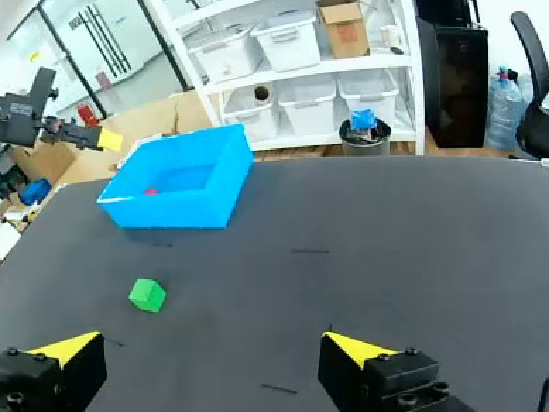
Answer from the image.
Out of the black table seen at [383, 271] and point [333, 62], closest to the camera is the black table seen at [383, 271].
Straight-line distance, the black table seen at [383, 271] to the green cube seen at [146, 295]: 0.272 m.
The distance between the camera and point [202, 10] comes out to 1.192 m.
From the lens, the green cube seen at [146, 295] is about 0.318 m away.
From the lens, point [64, 95] is about 3.565 m away.
